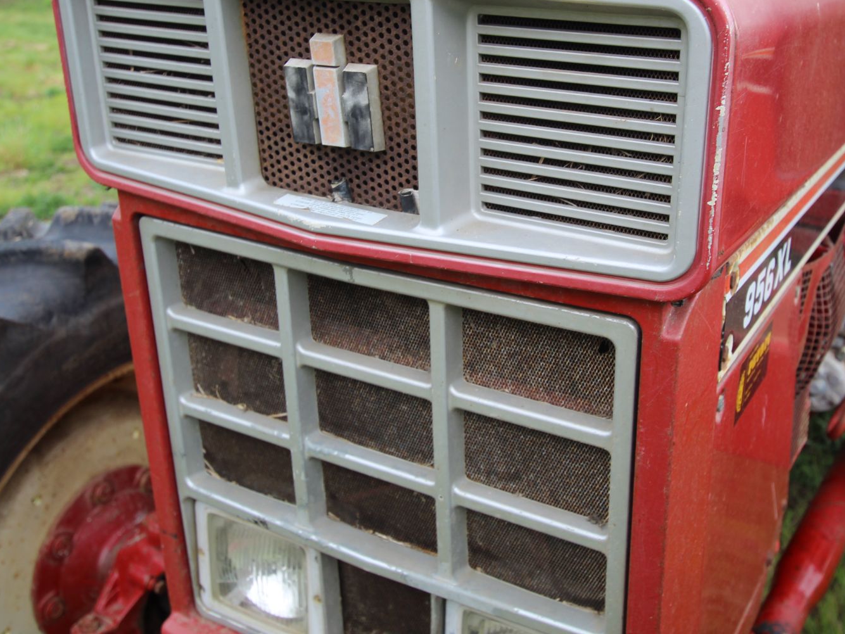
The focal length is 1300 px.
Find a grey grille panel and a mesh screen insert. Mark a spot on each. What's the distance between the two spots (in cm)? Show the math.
Grey grille panel: pixel (428, 58), depth: about 107.8 cm
Mesh screen insert: pixel (363, 46), depth: about 114.4 cm
Difference in the image plane: about 6.1 cm
Depth difference = 114.4 - 107.8 = 6.6 cm
Distance = sqrt(difference in the image plane^2 + depth difference^2) = sqrt(6.1^2 + 6.6^2) = 9.0 cm
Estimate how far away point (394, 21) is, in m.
1.121
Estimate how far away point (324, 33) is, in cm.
116.1
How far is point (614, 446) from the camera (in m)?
1.149
